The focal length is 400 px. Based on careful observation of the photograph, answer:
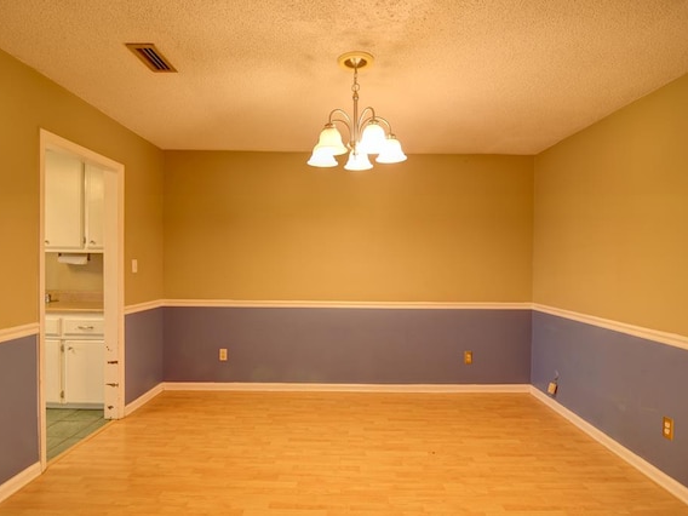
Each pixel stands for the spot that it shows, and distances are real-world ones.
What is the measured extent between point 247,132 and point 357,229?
56.7 inches

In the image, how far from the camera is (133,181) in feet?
12.0

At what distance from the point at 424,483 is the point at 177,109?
3.14 m

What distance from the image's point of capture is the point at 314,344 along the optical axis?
417 cm

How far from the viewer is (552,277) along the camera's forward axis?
12.5ft

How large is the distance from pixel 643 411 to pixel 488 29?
2591 millimetres

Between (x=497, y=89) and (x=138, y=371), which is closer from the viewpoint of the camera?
(x=497, y=89)

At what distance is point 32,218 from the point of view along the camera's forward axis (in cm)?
244

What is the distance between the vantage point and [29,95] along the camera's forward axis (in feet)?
7.91

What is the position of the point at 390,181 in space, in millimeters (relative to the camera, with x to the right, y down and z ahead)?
(495, -811, 4180)

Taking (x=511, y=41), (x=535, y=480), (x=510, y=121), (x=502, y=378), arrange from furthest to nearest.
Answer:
(x=502, y=378), (x=510, y=121), (x=535, y=480), (x=511, y=41)

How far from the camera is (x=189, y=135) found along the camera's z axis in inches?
144

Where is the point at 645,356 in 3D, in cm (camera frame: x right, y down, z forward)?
(201, 66, 262)

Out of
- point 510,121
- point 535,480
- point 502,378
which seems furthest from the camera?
point 502,378

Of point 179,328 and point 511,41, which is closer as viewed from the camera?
point 511,41

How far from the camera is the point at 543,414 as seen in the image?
11.6 feet

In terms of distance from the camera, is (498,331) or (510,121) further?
(498,331)

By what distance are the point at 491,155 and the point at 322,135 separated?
269cm

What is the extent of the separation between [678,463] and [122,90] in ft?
13.9

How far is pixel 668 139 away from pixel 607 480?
2183 mm

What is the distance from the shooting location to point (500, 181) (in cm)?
419

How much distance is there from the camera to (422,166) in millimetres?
4187

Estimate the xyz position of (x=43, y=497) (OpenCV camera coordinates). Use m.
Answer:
(-1.73, 1.37, 2.31)
